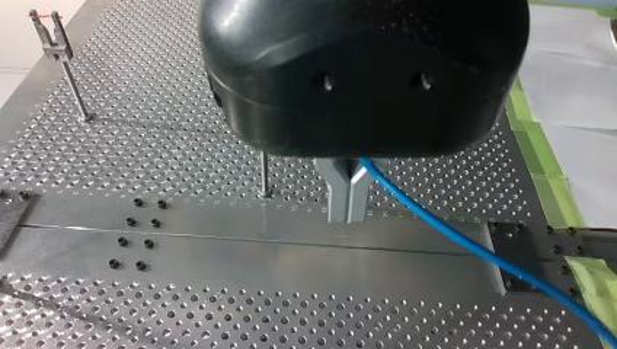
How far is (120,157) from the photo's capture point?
0.617 meters

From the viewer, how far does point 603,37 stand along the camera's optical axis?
927 millimetres

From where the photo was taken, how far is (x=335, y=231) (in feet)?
1.821

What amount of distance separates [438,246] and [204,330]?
29.3cm

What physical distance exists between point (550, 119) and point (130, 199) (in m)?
0.657

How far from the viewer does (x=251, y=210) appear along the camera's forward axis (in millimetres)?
570

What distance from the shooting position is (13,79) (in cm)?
178.5

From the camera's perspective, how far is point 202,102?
2.321 feet

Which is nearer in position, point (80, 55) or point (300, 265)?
point (300, 265)

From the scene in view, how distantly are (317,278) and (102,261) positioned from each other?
0.248 metres

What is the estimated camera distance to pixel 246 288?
496 millimetres

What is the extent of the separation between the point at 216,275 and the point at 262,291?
0.057 metres

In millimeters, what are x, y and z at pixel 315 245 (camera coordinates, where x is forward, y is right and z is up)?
(542, 3, -75)

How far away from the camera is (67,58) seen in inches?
22.94

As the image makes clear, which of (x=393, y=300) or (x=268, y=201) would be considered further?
(x=268, y=201)

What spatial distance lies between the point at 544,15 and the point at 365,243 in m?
0.760

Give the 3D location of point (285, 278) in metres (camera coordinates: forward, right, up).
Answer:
(0.507, -0.030, -0.108)

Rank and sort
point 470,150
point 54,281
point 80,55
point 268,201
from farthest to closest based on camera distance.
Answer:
1. point 80,55
2. point 470,150
3. point 268,201
4. point 54,281

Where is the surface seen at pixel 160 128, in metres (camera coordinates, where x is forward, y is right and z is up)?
(0.661, -0.226, 0.083)

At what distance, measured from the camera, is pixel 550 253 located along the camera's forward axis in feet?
1.806

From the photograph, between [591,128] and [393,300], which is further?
[591,128]

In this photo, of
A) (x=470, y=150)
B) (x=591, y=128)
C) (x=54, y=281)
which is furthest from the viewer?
(x=591, y=128)

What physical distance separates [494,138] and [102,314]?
58.6cm
